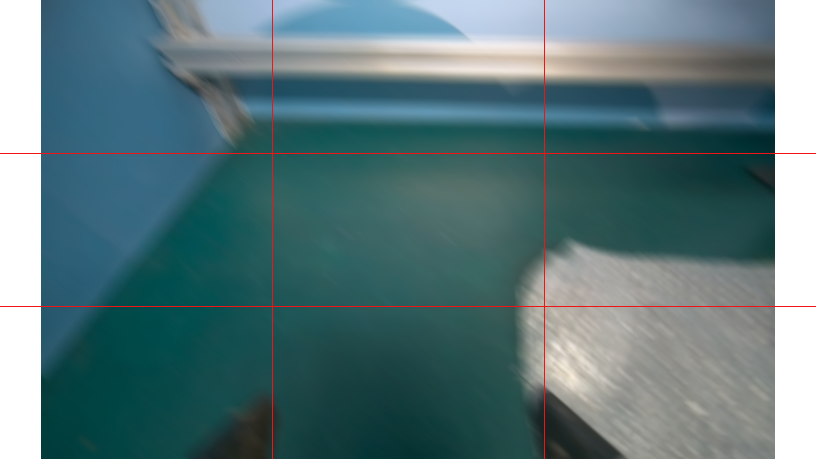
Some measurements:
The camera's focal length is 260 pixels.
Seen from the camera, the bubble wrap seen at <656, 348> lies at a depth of 172 mm.
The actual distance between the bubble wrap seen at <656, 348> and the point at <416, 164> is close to 249 mm.
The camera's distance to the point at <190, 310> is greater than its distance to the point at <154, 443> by 48 mm.
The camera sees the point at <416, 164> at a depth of 299 mm.
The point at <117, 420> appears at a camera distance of 158 mm.
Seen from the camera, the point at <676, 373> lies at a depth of 163 mm.
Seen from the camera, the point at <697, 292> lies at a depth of 196 mm.
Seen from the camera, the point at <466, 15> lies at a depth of 295 mm.
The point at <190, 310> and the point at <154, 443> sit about 80 mm from each other.
